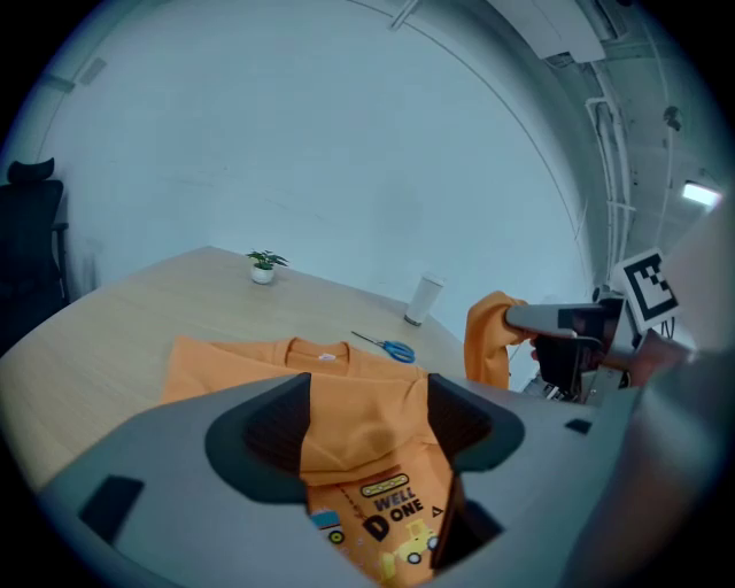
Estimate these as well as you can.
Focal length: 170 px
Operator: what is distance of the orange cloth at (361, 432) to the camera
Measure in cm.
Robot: Roughly 16.9cm from the viewpoint.
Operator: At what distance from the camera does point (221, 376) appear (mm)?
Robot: Maybe 153mm.
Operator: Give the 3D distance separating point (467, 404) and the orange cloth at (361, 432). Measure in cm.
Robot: 17.2cm or so.
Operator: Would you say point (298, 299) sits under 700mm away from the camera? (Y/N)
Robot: Y
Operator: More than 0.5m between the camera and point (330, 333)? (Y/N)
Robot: N
